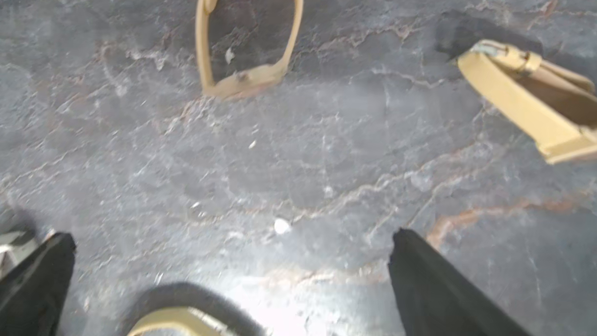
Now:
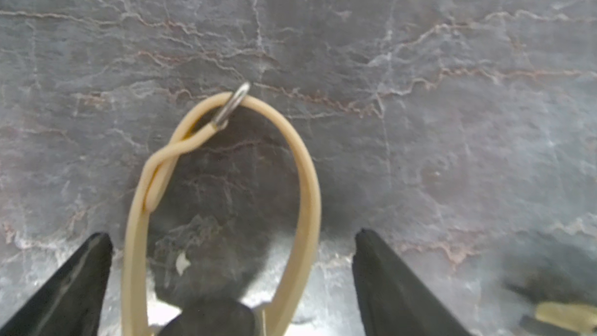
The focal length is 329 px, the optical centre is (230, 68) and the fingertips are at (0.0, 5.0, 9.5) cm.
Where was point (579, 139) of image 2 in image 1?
out of view
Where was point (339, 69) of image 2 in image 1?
out of view
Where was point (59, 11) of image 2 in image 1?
out of view
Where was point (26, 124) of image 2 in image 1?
out of view
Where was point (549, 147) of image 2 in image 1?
out of view
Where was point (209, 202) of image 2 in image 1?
[241, 18]
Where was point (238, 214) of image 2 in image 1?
[259, 23]
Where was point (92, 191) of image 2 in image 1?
[172, 20]
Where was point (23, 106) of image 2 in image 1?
out of view
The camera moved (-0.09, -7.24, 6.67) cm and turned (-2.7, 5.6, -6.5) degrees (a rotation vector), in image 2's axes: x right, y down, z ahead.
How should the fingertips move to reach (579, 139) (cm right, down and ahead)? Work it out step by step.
Match in image 1: out of view, so can't triangulate
Estimated depth ≈ 10.6 cm
Right of the camera = (x − centre x) × depth ÷ focal length = (579 − 230) × 10.6 ÷ 329 = 11.2 cm
Down from the camera = (y − centre y) × depth ÷ focal length = (139 − 68) × 10.6 ÷ 329 = 2.3 cm
From the fingertips = (right, down, depth) − fingertips = (11.2, 2.3, 10.6) − (0.0, 5.0, 9.5) = (11.2, -2.7, 1.1) cm
Between the fingers? no
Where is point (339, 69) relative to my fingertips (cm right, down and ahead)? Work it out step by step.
Match in image 1: out of view, so can't triangulate
Estimated depth ≈ 10.3 cm
Right of the camera = (x − centre x) × depth ÷ focal length = (339 − 230) × 10.3 ÷ 329 = 3.4 cm
Down from the camera = (y − centre y) × depth ÷ focal length = (69 − 68) × 10.3 ÷ 329 = 0.0 cm
From the fingertips = (right, down, depth) − fingertips = (3.4, 0.0, 10.3) − (0.0, 5.0, 9.5) = (3.4, -5.0, 0.8) cm
Between the fingers? no
